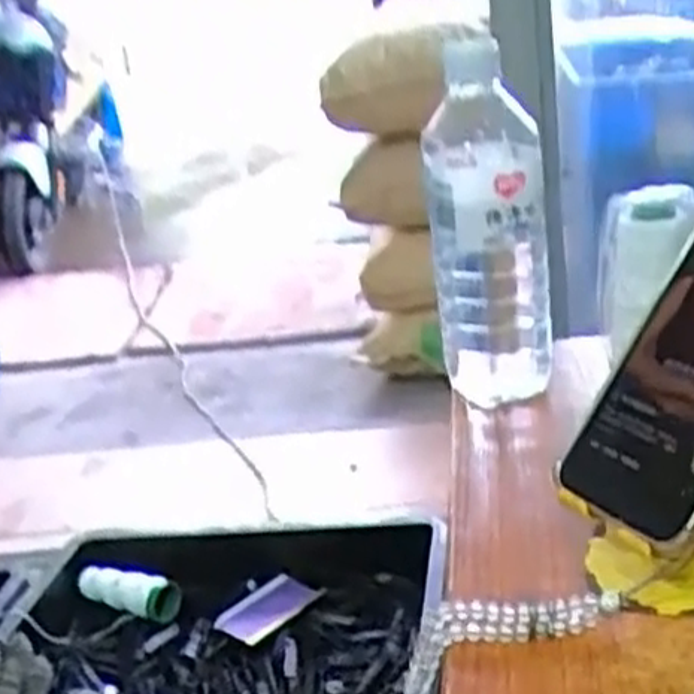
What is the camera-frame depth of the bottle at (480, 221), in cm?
62.2
